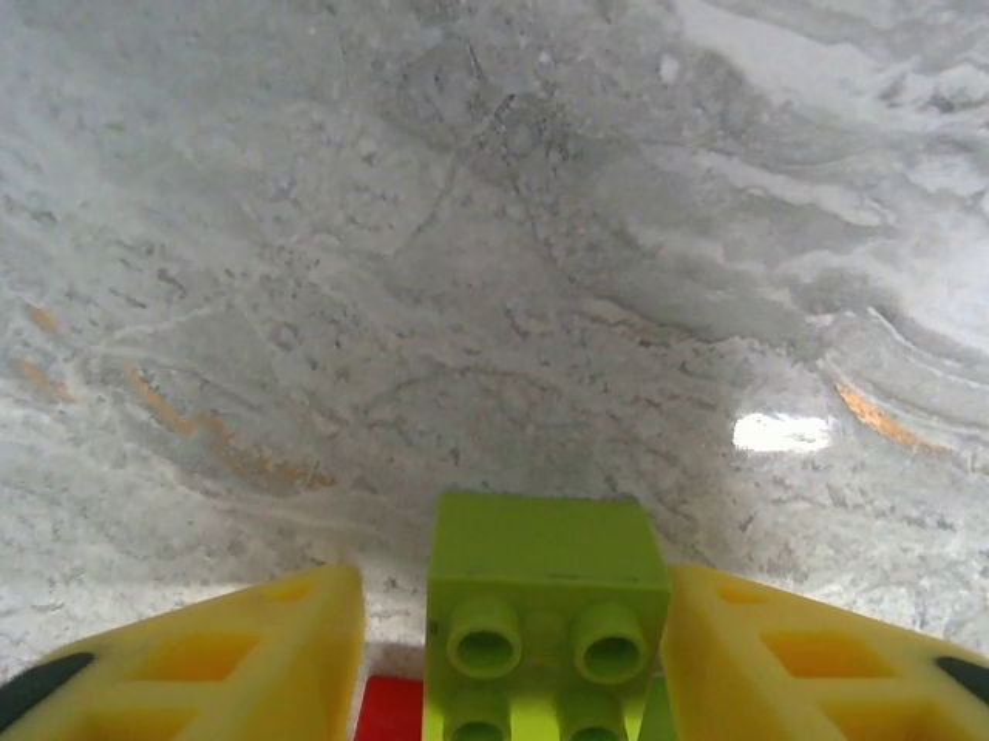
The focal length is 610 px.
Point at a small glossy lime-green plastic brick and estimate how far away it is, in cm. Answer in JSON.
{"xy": [544, 541], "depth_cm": 8.3}
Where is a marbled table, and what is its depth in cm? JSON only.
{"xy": [464, 278], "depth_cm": 8.1}
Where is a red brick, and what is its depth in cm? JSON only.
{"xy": [394, 710], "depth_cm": 10.5}
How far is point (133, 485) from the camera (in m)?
0.092
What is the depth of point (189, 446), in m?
0.090
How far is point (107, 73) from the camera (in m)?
0.071
